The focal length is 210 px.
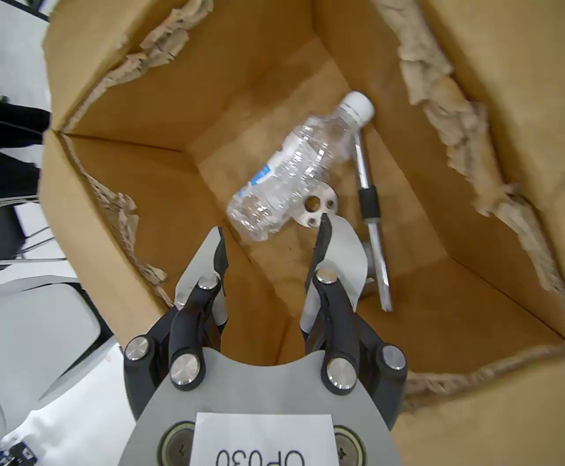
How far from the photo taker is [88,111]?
158mm

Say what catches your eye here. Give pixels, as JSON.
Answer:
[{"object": "metal rod", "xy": [369, 212]}, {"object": "clear plastic bottle", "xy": [291, 172]}]

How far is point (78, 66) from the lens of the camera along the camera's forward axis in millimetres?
136

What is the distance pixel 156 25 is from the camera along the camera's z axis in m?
0.123

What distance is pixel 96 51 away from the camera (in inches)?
5.08

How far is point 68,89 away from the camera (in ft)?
0.472

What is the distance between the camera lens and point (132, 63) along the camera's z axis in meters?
0.135

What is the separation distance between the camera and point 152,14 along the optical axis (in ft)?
0.383

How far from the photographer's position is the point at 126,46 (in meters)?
0.127
